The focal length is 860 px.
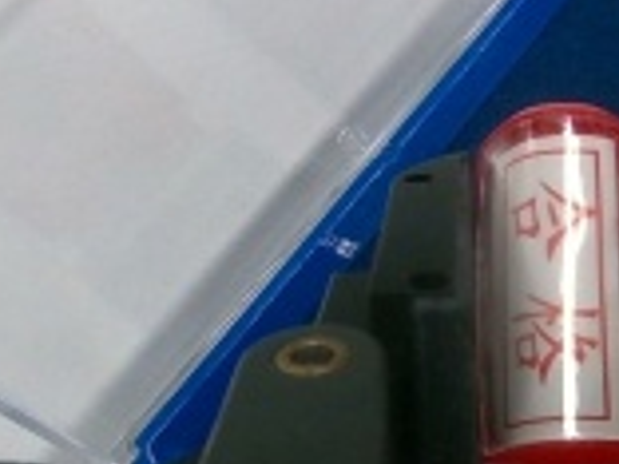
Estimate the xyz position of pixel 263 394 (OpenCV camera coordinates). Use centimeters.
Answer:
(-0.4, 1.4, 7.5)

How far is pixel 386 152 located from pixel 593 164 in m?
0.053

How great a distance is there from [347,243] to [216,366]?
2.9 cm

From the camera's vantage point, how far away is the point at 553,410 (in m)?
0.092

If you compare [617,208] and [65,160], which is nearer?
[617,208]

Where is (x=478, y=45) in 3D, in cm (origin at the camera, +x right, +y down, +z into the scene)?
(3.1, -3.4, 15.7)

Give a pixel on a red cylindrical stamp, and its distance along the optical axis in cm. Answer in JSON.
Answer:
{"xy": [561, 315], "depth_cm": 9.6}

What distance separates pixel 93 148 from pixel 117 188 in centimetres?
1.1

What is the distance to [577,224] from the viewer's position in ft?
0.329

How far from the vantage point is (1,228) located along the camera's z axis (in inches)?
7.13

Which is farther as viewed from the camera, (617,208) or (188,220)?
(188,220)

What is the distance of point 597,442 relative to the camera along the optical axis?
3.54 inches

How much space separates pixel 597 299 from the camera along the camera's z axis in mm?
96

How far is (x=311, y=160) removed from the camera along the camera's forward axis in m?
0.174

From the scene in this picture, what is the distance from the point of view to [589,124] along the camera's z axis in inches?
4.17

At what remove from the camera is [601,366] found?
93mm

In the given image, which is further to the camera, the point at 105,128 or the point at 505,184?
the point at 105,128

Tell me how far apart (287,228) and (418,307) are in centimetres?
8.9
